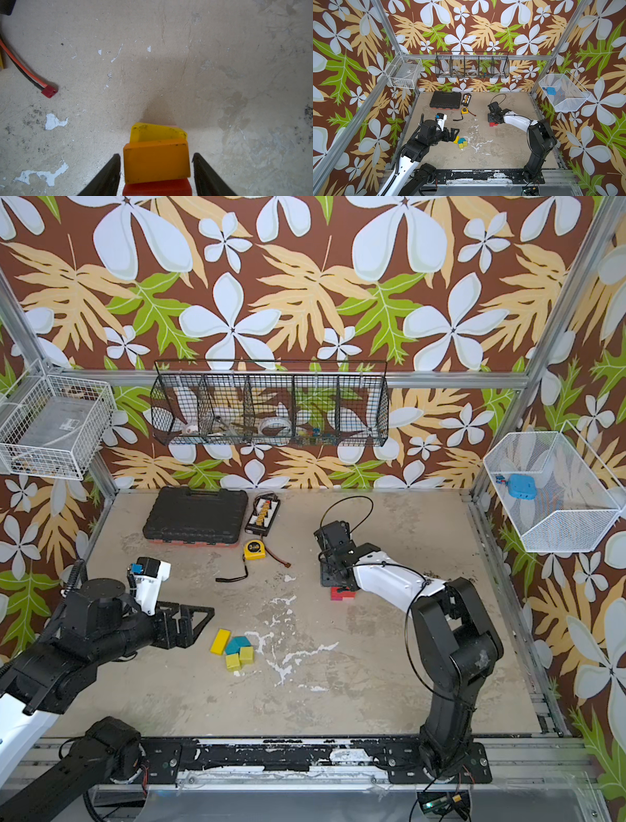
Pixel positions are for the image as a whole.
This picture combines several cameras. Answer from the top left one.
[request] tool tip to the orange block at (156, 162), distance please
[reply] 3 mm
